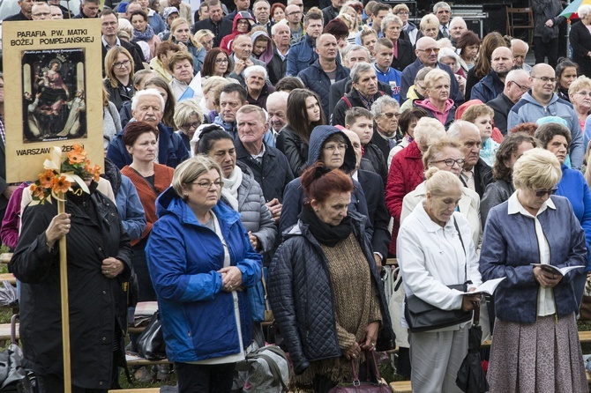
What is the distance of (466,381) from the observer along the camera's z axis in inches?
237

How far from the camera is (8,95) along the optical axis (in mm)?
5824

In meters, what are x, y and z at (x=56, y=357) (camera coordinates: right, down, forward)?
(-1.41, 0.95, 5.80)

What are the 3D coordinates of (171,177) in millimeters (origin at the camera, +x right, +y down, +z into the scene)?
(-937, -143, 7461)

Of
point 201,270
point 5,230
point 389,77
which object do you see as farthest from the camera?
point 389,77

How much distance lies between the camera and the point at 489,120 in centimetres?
871

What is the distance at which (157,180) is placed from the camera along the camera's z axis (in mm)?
7422

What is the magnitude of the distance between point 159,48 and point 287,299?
6787mm

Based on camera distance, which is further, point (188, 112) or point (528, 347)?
point (188, 112)

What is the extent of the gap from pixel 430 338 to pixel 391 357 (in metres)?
1.53

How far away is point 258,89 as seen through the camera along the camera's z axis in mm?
10320

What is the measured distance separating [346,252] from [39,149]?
1960 mm

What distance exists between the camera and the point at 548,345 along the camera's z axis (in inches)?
247

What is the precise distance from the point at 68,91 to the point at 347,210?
1.91 meters

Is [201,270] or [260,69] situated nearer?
[201,270]

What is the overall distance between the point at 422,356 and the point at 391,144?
3168 mm

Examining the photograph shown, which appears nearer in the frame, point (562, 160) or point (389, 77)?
point (562, 160)

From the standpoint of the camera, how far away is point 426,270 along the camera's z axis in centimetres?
619

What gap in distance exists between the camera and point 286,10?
54.0 feet

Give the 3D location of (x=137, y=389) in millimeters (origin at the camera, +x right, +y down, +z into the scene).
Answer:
(-1059, 1295, 6602)

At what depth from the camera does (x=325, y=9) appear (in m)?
18.0

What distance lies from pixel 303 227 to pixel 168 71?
6327mm

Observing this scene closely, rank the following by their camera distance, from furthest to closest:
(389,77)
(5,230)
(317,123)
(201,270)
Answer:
(389,77) > (317,123) > (5,230) > (201,270)
